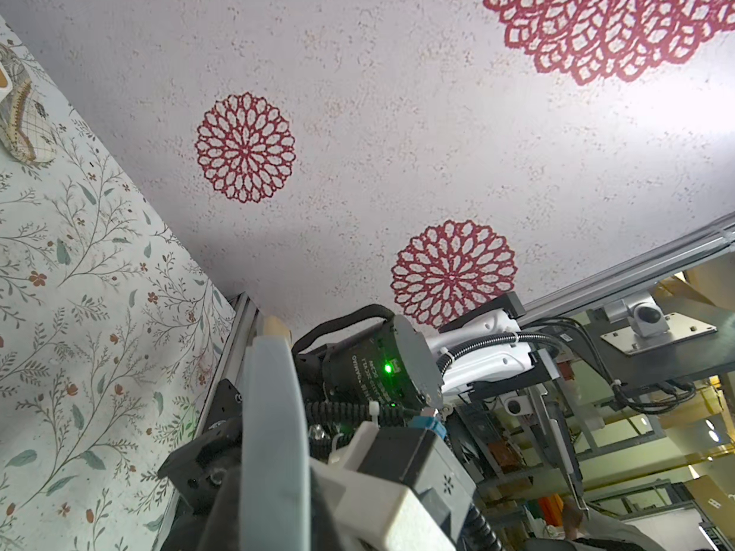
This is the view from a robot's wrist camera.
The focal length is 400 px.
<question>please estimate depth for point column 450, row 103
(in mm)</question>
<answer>Around 644 millimetres.</answer>
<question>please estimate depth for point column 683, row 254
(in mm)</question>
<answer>Around 771 millimetres.</answer>
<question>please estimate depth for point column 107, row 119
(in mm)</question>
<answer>Around 589 millimetres.</answer>
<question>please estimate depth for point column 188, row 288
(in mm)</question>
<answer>Around 594 millimetres.</answer>
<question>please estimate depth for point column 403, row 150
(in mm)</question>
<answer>Around 671 millimetres.</answer>
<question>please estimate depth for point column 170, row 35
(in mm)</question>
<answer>Around 549 millimetres.</answer>
